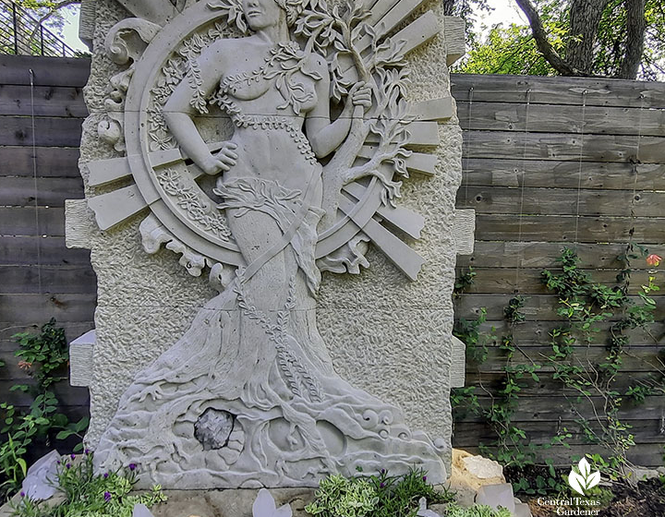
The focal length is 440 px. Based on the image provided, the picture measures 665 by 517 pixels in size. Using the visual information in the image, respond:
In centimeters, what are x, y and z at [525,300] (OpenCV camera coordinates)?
(136, 30, 321)

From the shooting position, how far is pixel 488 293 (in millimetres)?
3196

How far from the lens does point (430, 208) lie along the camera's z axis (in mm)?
2352

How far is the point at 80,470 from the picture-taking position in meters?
2.02

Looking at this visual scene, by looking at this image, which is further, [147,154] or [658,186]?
[658,186]

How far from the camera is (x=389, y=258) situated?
7.44ft

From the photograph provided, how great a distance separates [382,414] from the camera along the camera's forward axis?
2207 millimetres

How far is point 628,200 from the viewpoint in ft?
10.8

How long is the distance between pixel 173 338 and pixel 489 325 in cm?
217

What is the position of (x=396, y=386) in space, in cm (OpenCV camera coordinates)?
(33, 68, 234)

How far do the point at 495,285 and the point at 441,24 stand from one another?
5.73ft

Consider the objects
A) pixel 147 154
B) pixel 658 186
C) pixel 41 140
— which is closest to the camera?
pixel 147 154

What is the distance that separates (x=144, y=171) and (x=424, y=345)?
1668 mm

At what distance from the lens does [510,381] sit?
313 centimetres

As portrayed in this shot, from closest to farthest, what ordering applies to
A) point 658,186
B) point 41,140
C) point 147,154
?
point 147,154, point 41,140, point 658,186

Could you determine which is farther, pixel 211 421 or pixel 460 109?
pixel 460 109

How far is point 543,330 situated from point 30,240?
3.60 m

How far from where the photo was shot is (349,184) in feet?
7.37

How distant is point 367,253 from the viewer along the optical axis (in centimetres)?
230

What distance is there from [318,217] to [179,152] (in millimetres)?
746

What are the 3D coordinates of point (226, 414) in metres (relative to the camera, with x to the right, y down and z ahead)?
(-0.53, 0.78, 2.15)

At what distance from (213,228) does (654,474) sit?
3.40m
